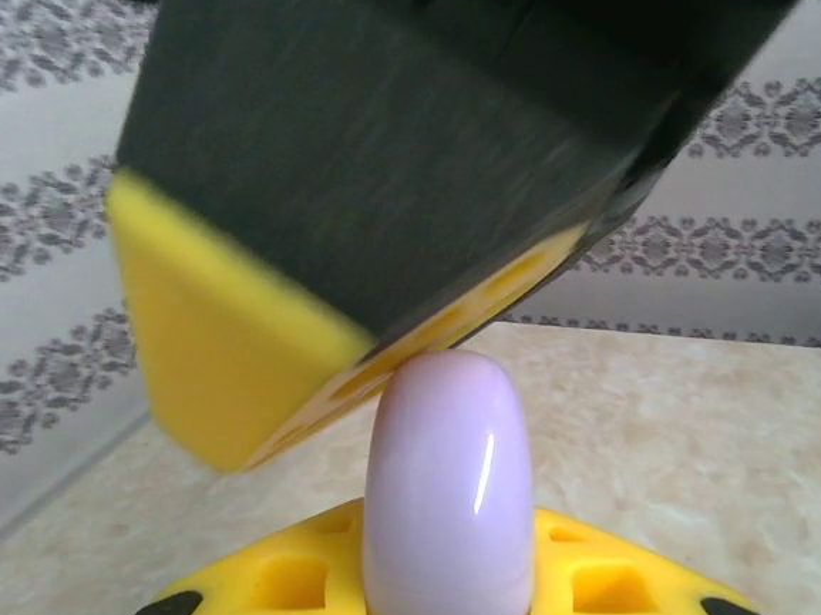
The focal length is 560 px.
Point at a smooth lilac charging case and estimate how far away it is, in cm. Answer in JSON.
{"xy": [447, 484], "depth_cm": 6.0}
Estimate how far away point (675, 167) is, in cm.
57.0
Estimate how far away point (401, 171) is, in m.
0.056
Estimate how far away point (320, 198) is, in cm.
5.6
